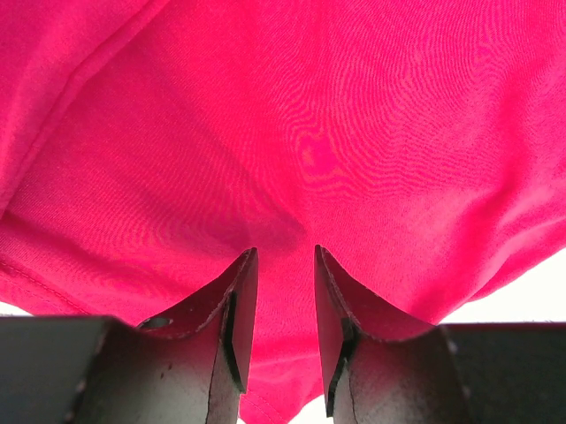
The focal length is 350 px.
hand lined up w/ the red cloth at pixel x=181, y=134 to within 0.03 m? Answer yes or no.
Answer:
no
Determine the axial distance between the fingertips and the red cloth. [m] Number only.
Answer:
0.021
